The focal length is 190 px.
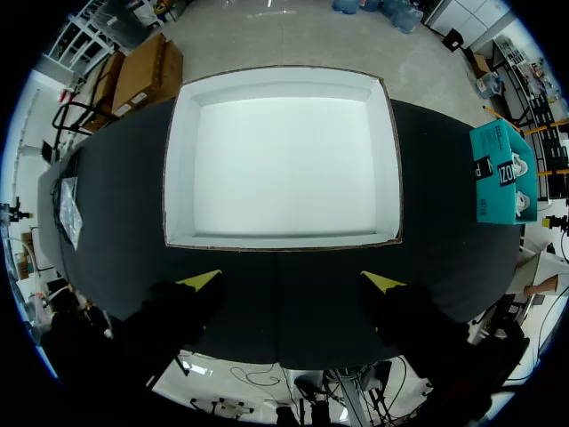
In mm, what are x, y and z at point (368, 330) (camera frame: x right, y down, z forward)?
(195, 295, 357)

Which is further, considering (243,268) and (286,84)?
(243,268)

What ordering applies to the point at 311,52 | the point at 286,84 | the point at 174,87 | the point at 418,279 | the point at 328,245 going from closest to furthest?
the point at 328,245 → the point at 286,84 → the point at 418,279 → the point at 174,87 → the point at 311,52

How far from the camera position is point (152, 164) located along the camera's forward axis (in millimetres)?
358

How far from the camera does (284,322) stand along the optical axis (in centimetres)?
36.0

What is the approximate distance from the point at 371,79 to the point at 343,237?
0.980 feet

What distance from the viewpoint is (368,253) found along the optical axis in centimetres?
35.3

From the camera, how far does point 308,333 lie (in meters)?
0.360

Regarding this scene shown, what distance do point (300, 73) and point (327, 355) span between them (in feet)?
2.035

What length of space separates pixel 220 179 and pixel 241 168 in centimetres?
4.9

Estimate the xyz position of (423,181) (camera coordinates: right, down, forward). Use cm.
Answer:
(31.2, -6.4, 34.8)

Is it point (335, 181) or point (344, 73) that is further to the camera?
point (335, 181)

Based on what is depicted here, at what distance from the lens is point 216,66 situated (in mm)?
1106

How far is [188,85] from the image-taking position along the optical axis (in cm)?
25.9

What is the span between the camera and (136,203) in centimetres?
36.0

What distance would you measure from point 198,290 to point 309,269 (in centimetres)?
30.8

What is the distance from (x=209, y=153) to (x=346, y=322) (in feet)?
1.566

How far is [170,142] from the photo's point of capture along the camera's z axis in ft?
0.852

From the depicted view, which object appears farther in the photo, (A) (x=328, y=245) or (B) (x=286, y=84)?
(B) (x=286, y=84)

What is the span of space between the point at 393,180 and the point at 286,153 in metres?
0.202

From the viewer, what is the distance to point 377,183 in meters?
0.335

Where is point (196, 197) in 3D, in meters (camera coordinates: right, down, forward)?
(-0.192, -0.026, 0.356)

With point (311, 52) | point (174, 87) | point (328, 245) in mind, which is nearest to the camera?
point (328, 245)
